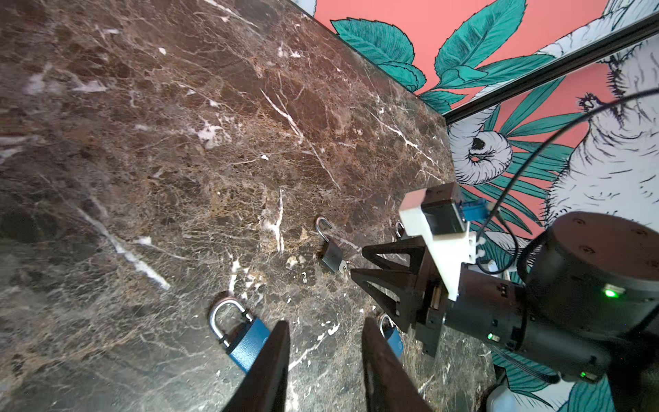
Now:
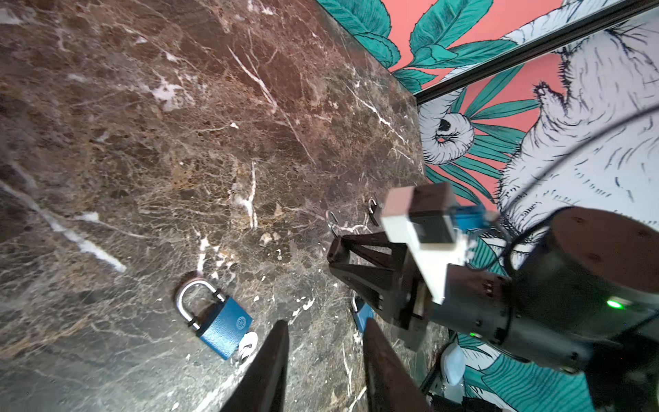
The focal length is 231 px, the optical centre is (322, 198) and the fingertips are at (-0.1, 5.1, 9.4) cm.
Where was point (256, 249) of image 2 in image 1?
[283, 271]
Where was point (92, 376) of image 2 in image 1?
[138, 382]
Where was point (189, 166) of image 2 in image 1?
[225, 195]
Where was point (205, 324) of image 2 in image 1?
[234, 342]
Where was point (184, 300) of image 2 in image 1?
[216, 318]
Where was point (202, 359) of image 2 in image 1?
[231, 376]
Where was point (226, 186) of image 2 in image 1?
[256, 212]
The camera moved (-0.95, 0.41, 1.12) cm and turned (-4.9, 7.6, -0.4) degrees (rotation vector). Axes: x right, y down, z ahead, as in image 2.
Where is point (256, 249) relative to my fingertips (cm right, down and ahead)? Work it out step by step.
Match in image 1: (283, 271)
Lens distortion: small
With the camera's turn undone = (283, 271) rotated by (4.9, -7.6, 0.4) degrees = (251, 251)
Shift in x = 251 - 256 = -5 px, too small to triangulate
Estimated depth ≈ 25.4 cm
Right of the camera ≈ -7.2 cm
Down from the camera ≈ 5.2 cm
From the fingertips = (right, down, depth) - fingertips = (-7.2, 5.2, 25.4) - (-0.1, 5.1, 9.4) = (-7.1, 0.1, 16.0) cm
Is that point where the fingertips would close? no
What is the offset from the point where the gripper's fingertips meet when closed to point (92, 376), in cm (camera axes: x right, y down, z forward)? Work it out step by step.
Match in image 1: (138, 382)
Lens distortion: small
With the camera's turn undone = (138, 382) rotated by (4.9, -7.6, 0.4) degrees = (95, 370)
Shift in y = 370 - 376 = -6 px, too small to triangulate
Estimated depth ≈ 15.1 cm
Right of the camera ≈ -15.0 cm
Down from the camera ≈ 10.9 cm
From the fingertips = (right, down, depth) - fingertips = (-15.0, 10.9, 15.1) - (-0.1, 5.1, 9.4) = (-14.9, 5.8, 5.7) cm
Is that point where the fingertips would close? no
